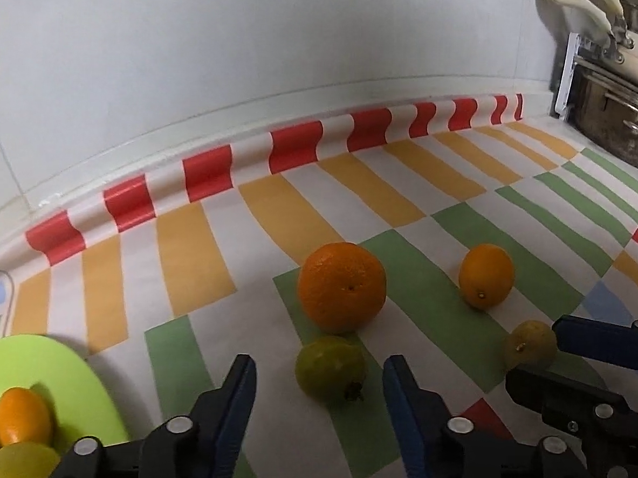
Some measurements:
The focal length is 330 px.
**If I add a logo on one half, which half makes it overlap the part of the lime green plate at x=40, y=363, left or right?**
left

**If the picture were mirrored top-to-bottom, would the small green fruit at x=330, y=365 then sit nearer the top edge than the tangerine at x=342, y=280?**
yes

